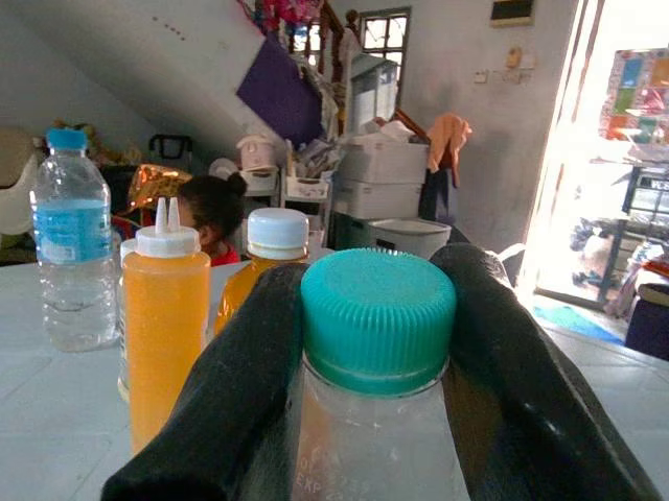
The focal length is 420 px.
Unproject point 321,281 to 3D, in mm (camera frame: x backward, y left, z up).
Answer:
(-80, 3, -7)

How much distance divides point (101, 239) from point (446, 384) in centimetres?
41.6

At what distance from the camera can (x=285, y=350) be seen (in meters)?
0.062

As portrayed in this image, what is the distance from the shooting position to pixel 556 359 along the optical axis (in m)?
0.062

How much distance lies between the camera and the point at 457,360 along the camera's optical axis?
7.6cm

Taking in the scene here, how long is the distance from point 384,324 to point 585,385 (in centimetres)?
3.1

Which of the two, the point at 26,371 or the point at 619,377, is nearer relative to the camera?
the point at 26,371

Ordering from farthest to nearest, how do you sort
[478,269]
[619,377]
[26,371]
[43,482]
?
[619,377]
[26,371]
[43,482]
[478,269]

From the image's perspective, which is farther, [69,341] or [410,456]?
[69,341]

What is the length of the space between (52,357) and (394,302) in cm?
42.6

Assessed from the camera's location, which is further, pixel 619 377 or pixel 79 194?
pixel 619 377

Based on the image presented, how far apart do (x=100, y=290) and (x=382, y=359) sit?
0.418m

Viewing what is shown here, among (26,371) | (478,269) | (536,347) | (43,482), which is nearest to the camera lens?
(536,347)

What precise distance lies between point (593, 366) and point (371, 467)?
560 mm

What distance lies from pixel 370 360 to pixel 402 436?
0.078ft

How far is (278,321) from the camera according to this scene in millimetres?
67

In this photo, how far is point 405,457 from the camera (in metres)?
0.089

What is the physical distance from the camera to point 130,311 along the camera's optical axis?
0.249 metres

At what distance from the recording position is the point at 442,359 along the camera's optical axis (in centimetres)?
7.7

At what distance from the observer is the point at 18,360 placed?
1.229 feet

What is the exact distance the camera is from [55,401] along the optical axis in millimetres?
331

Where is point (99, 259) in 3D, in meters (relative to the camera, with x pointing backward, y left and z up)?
(-0.412, 0.229, -0.014)

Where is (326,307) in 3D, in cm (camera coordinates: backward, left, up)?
(-7.4, 0.1, -1.1)
